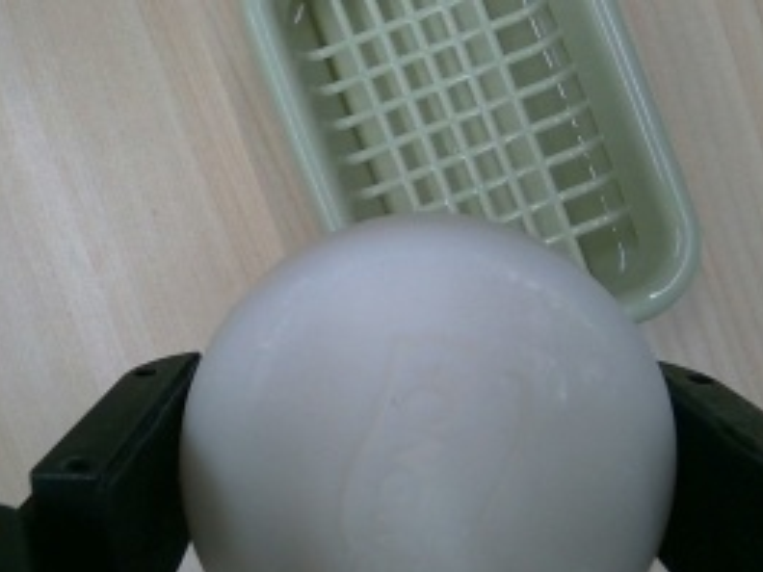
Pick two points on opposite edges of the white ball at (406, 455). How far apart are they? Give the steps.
Physical size ≈ 6.0 cm
Edges: (183, 455), (671, 455)
Size in the image = 671 - 183 = 488 px
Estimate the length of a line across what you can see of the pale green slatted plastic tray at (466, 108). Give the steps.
Physical size ≈ 8.8 cm
Edges: (299, 160), (671, 160)
Size in the image = 671 - 299 = 372 px
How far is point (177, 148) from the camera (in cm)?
18.2
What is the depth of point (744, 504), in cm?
7.0
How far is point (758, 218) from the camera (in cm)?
18.3
